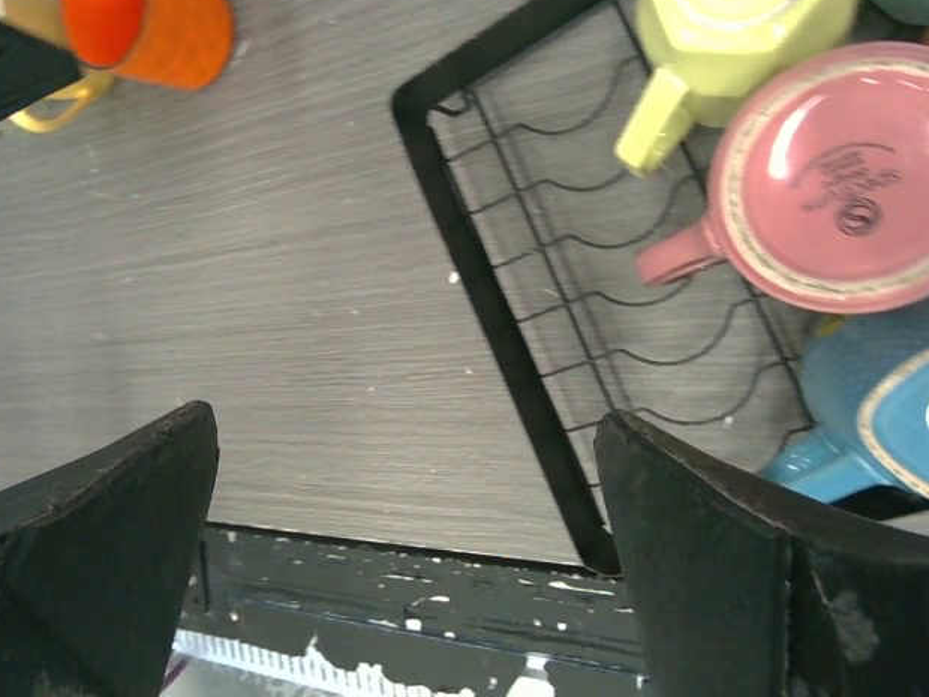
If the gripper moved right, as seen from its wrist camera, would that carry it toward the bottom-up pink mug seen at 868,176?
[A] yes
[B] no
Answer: A
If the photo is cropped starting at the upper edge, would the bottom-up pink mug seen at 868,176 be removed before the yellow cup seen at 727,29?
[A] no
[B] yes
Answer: A
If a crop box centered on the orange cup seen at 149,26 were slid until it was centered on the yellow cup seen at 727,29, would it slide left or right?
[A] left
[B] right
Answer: B
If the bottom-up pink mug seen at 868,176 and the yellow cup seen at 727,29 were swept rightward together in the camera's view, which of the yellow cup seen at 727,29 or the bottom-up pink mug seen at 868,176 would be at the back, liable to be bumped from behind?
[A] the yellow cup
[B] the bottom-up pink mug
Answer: A
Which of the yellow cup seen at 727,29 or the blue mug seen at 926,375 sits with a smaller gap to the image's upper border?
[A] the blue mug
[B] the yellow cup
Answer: B
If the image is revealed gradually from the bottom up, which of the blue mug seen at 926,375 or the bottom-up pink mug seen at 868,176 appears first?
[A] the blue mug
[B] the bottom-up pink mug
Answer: A
